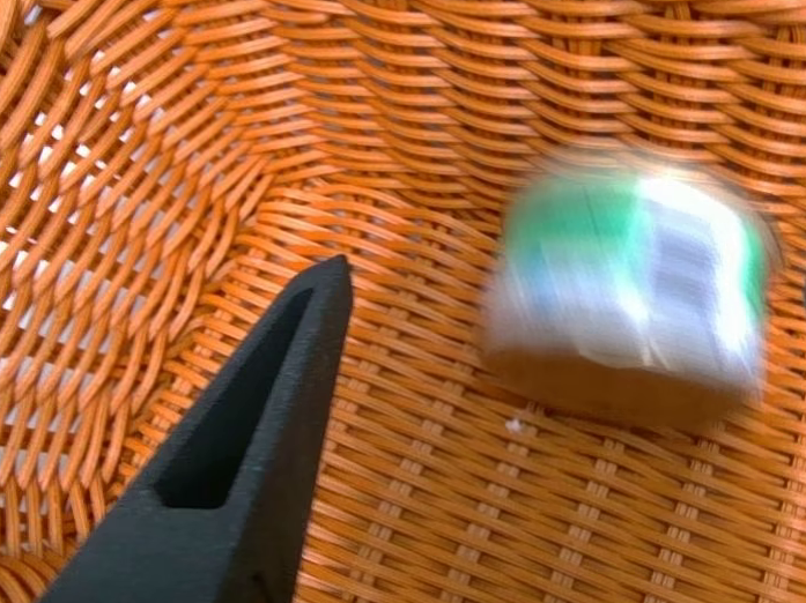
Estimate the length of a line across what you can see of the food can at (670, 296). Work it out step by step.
Physical span ≈ 6.1 cm
Opposite edges: (497, 255), (766, 319)
Apparent span = √((766 - 497)² + (319 - 255)²) = 277 px
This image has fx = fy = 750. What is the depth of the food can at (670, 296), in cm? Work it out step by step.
Distance from the camera = focal length · physical span / apparent span = 750 · 6.1 / 277 = 16.5 cm
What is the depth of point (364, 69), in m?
0.199
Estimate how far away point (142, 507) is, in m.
0.075
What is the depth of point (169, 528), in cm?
7.2
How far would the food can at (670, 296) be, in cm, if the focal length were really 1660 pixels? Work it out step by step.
Distance from the camera = focal length · physical span / apparent span = 1660 · 6.1 / 277 = 36.6 cm
